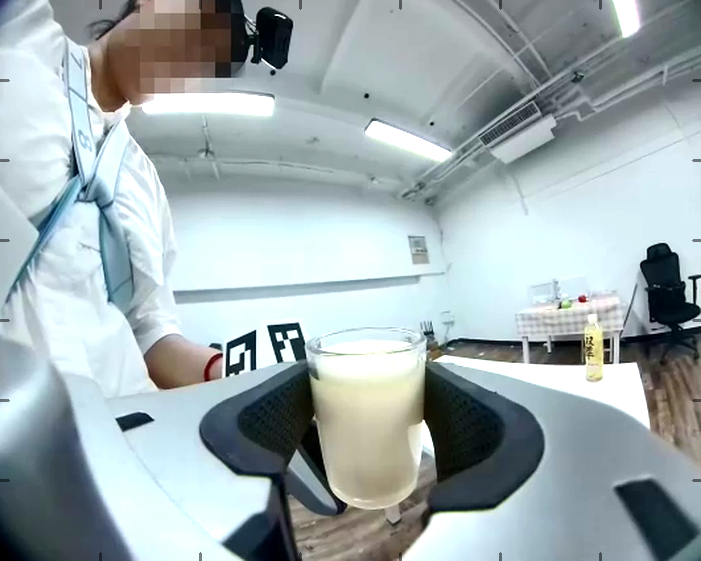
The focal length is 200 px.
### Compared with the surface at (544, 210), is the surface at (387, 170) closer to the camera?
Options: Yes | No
No

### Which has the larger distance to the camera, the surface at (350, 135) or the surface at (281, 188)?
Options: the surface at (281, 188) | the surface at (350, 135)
the surface at (281, 188)

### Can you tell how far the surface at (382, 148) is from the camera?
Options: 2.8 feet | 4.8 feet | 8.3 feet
8.3 feet

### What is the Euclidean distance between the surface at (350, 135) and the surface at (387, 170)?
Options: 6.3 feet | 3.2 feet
3.2 feet

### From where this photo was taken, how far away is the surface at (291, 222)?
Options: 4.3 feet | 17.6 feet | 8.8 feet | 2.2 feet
8.8 feet

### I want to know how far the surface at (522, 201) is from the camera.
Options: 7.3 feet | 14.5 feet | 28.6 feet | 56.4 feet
7.3 feet

